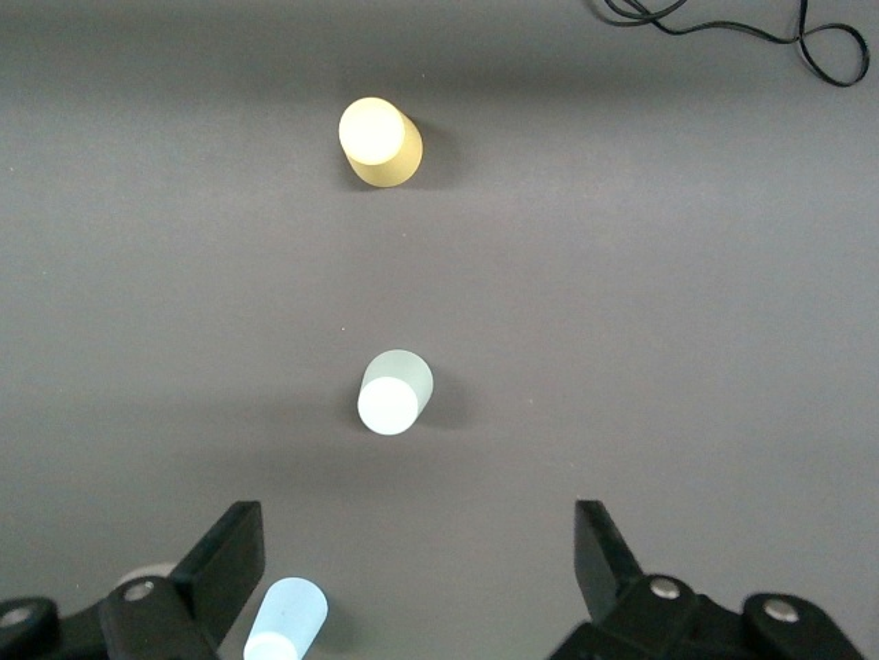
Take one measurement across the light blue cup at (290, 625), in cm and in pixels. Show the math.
Actual span ~ 6.9 cm
Edges: (257, 612), (316, 636)
Span in pixels = sqrt((316 - 257)**2 + (636 - 612)**2) = 64 px
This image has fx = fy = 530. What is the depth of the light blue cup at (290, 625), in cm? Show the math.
Depth = focal length * actual span / span in pixels = 530 * 6.9 / 64 = 57.1 cm
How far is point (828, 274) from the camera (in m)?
0.543
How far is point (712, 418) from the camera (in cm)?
57.1
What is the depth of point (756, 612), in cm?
9.7
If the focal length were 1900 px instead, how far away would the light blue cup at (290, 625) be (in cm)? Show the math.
Depth = focal length * actual span / span in pixels = 1900 * 6.9 / 64 = 204.8 cm
